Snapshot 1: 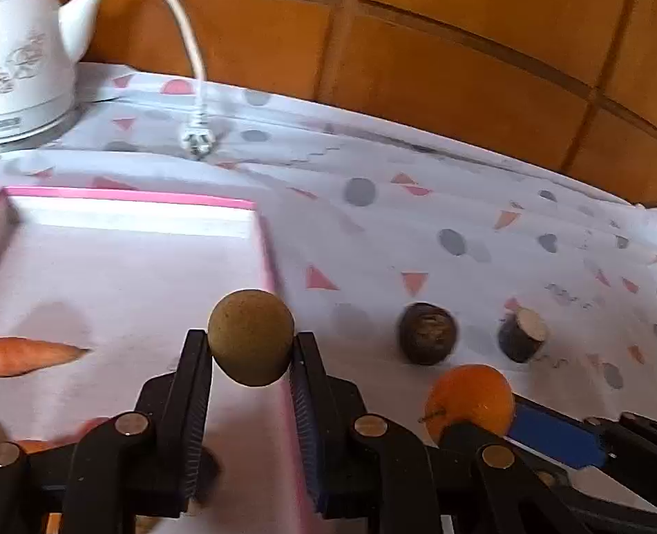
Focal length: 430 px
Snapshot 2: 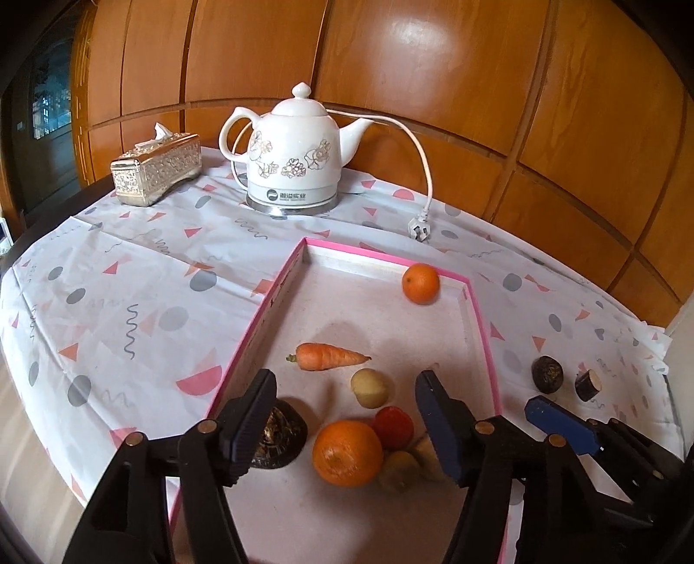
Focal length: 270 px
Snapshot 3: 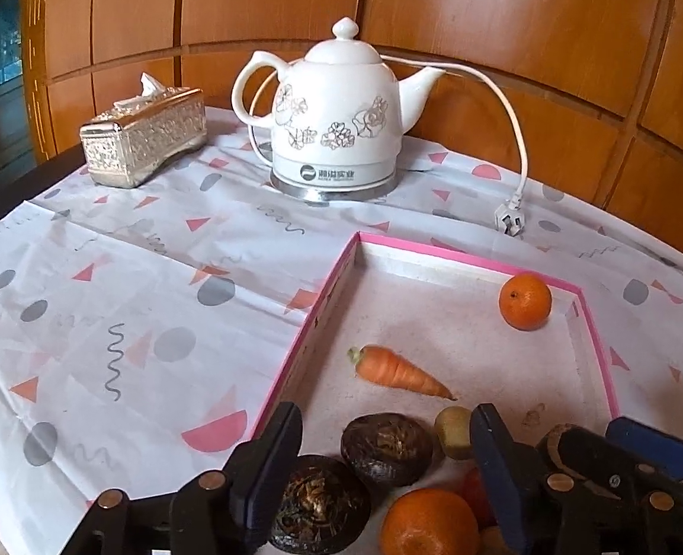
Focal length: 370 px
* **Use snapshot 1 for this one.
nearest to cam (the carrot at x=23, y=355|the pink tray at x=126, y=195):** The carrot
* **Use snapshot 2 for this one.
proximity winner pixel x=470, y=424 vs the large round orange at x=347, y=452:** Pixel x=470, y=424
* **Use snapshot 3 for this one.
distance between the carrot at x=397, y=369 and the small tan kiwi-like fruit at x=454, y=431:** 2.1 inches
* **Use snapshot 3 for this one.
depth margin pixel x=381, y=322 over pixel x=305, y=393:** 1.8 inches
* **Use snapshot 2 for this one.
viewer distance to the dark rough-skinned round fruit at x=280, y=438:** 5.2 inches
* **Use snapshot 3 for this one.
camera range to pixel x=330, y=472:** 5.3 inches
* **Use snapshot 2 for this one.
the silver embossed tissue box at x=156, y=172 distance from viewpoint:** 13.4 inches
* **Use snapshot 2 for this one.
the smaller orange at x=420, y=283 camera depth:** 9.7 inches
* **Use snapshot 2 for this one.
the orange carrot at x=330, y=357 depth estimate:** 7.3 inches
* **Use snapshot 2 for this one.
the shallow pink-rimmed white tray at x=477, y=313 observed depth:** 9.2 inches
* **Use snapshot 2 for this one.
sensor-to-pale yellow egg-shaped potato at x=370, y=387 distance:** 6.6 inches
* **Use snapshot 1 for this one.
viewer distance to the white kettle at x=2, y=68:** 9.8 inches
